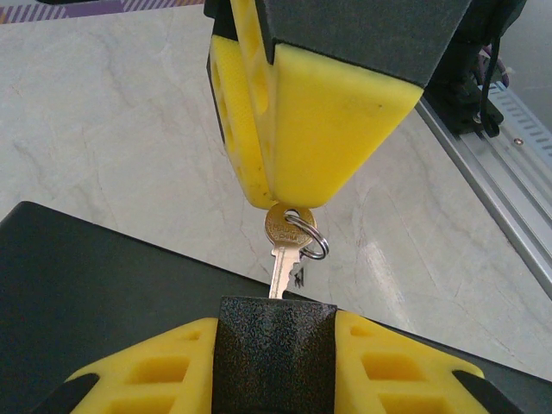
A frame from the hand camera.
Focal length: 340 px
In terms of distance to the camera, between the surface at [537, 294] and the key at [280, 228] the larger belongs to the surface at [537, 294].
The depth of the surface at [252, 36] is 8 cm.
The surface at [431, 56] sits 7 cm from the camera.
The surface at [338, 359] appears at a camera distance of 7 cm.
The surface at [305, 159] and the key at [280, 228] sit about 3 cm from each other.
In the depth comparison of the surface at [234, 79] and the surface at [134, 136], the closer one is the surface at [234, 79].
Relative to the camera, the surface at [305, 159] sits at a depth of 8 cm.
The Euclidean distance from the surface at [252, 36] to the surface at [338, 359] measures 8 cm.
